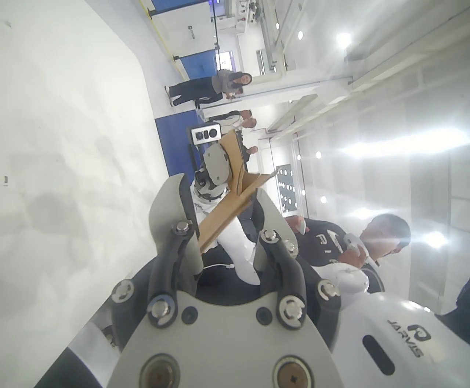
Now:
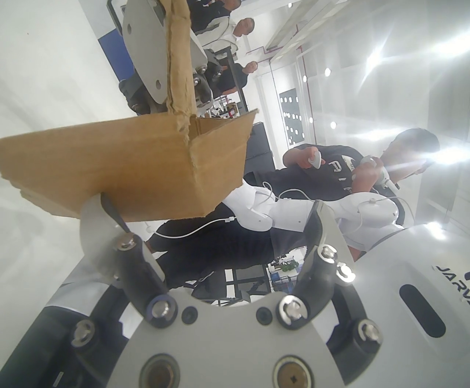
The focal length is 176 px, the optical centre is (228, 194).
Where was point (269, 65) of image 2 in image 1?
[269, 143]
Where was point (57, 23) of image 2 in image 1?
[136, 110]
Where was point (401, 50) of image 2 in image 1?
[383, 143]
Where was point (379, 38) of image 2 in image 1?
[364, 133]
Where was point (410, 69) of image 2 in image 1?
[391, 160]
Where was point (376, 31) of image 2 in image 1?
[361, 127]
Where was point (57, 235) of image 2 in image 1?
[113, 259]
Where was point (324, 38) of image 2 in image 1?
[317, 128]
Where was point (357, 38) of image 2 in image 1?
[345, 131]
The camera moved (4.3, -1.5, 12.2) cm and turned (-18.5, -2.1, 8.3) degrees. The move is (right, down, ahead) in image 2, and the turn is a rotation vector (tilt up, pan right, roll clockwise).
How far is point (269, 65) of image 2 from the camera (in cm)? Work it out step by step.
Same point in image 1: (269, 143)
Lens distortion: small
Corrected for the turn = (269, 143) rotated by (18.5, 2.1, -8.3) degrees = (270, 64)
Shift in x = 270 - 269 = 1 px, too small to triangulate
Depth by eye ≈ 608.5 cm
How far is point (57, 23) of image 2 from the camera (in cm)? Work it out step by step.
Same point in image 1: (136, 110)
Lens distortion: too large to triangulate
Depth by eye ≈ 30.4 cm
